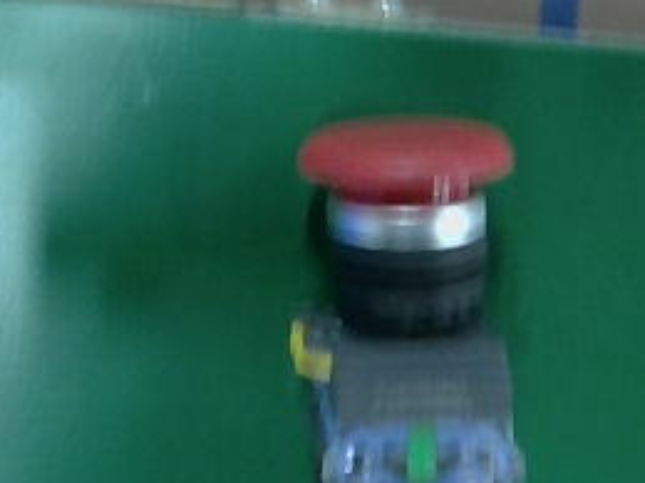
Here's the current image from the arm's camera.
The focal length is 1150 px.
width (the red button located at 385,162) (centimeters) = 2
